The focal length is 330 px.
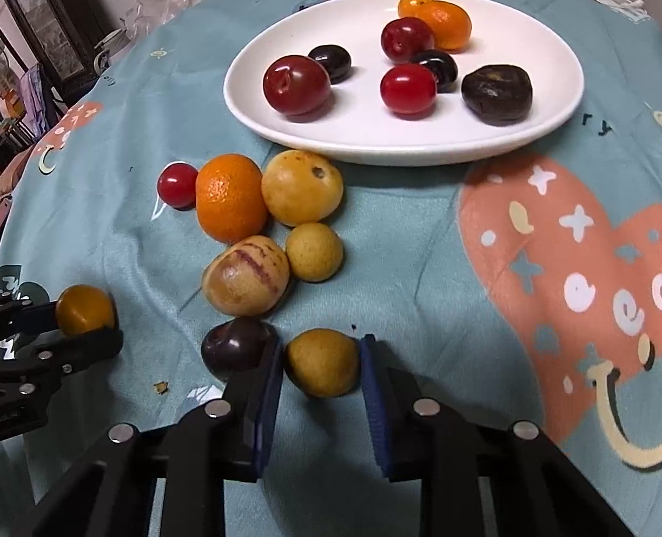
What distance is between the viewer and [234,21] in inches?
13.60

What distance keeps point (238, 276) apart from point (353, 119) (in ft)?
0.411

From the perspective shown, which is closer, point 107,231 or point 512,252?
point 512,252

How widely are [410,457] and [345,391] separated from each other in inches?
2.33

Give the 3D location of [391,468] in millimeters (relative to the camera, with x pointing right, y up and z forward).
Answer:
(13, -44, 63)

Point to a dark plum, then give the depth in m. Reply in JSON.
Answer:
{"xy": [236, 345], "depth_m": 0.122}

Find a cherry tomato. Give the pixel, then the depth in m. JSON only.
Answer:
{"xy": [178, 186], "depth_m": 0.184}

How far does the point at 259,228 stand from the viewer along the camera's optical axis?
0.520 feet

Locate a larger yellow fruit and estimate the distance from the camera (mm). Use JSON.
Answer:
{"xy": [302, 187], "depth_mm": 144}

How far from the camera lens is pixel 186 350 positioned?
0.150m

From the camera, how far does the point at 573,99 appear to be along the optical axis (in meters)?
0.128

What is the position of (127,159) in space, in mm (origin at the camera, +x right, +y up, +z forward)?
(-182, 98, 246)

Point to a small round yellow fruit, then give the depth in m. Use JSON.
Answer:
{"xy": [315, 250], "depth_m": 0.140}

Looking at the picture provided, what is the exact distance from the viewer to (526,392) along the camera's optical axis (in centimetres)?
10.6

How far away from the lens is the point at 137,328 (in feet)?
0.534

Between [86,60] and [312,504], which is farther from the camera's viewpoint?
[86,60]

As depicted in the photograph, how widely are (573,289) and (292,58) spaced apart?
0.652 ft

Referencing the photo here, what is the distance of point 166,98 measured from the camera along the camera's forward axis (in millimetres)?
282

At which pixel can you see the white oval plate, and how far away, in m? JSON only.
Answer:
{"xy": [544, 44], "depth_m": 0.170}

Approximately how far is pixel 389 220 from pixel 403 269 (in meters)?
0.027

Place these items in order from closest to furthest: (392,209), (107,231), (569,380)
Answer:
1. (569,380)
2. (392,209)
3. (107,231)

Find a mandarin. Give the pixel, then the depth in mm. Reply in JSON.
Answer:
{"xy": [232, 196], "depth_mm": 144}

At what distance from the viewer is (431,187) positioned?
0.156 metres
